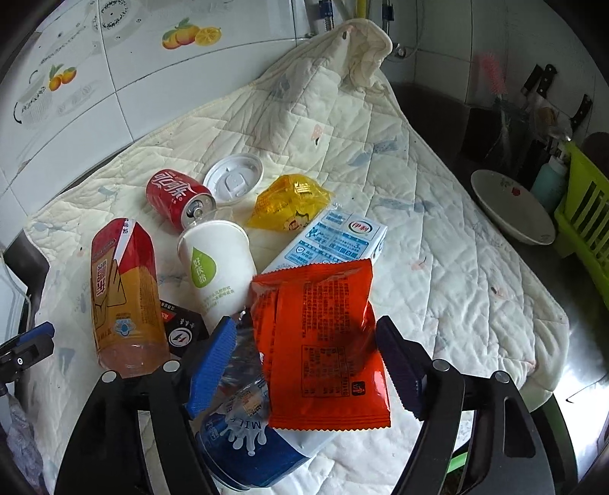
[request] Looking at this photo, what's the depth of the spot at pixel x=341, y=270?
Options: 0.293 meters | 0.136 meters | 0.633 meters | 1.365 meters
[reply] 0.136 meters
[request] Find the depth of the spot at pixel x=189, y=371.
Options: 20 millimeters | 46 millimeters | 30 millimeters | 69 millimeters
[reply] 69 millimeters
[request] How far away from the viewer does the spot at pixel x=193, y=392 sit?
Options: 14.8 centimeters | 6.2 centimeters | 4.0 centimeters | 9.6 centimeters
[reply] 6.2 centimeters
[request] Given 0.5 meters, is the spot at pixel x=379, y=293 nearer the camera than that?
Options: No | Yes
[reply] Yes
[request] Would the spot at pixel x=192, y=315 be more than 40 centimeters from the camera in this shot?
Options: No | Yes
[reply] No
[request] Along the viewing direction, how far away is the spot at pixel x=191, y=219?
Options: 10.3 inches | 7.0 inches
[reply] 10.3 inches
